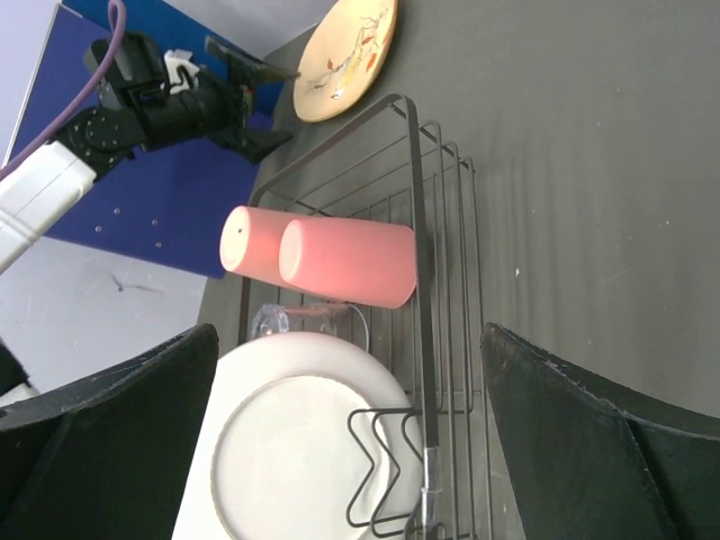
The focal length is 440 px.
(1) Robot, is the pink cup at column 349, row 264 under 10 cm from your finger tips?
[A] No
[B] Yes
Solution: A
